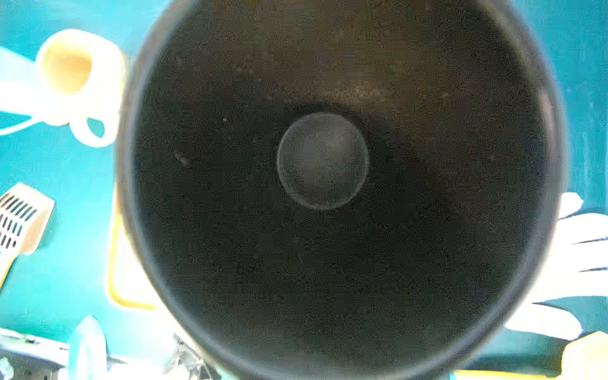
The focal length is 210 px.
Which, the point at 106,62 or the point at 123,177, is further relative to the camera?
the point at 106,62

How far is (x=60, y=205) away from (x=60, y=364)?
9.43 inches

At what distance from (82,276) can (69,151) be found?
0.20 metres

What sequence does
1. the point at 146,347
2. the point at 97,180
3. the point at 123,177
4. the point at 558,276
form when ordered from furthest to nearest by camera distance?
the point at 97,180 > the point at 146,347 > the point at 558,276 > the point at 123,177

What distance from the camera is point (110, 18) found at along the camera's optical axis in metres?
0.38

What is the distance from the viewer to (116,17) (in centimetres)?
37.5

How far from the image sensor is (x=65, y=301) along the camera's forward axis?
1.162 ft

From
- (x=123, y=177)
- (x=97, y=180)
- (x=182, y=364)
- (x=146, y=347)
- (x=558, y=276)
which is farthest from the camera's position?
(x=97, y=180)

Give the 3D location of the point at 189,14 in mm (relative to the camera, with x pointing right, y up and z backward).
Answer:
(-24, 32, -45)

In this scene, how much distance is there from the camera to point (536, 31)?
29.5 cm

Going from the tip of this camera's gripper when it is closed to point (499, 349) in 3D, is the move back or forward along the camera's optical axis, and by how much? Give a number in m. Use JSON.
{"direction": "forward", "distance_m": 0.184}

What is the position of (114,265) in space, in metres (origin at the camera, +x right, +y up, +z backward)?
(-0.309, -0.136, -0.345)

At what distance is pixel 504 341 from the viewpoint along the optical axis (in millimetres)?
278

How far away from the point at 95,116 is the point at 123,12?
0.21 meters

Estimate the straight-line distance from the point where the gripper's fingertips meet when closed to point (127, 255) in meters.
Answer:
0.39

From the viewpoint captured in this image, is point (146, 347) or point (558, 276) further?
point (146, 347)

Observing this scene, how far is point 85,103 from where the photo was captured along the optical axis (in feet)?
0.89

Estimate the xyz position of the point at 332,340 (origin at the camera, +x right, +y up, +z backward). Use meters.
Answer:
(0.006, -0.037, -0.051)

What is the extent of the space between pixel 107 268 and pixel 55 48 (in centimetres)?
30.3

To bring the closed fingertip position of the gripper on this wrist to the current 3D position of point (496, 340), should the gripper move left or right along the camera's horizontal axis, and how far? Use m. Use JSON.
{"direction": "right", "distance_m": 0.251}

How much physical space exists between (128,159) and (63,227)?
501 millimetres

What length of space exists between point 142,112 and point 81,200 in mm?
472

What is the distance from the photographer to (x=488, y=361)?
279 millimetres

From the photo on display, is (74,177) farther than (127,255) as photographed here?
Yes

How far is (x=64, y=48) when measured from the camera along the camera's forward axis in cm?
28.0

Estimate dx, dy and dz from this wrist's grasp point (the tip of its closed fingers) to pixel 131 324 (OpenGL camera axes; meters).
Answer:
(-0.275, -0.170, -0.244)

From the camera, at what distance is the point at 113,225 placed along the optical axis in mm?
350
